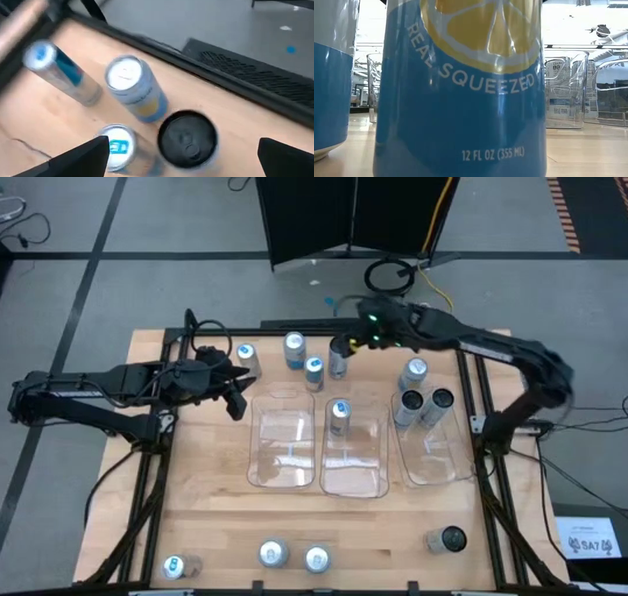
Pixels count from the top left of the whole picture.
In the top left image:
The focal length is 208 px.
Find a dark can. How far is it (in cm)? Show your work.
Position in the image: (188, 138)
Edge pixels: (157, 139), (216, 139)
Apparent size = 216 − 157 = 59 px
Real size ≈ 5.3 cm
Distance = focal length × real size ÷ apparent size = 208 × 5.3 ÷ 59 = 18.7 cm
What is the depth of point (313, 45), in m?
1.233
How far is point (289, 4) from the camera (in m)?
1.386
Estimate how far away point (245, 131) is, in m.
0.326
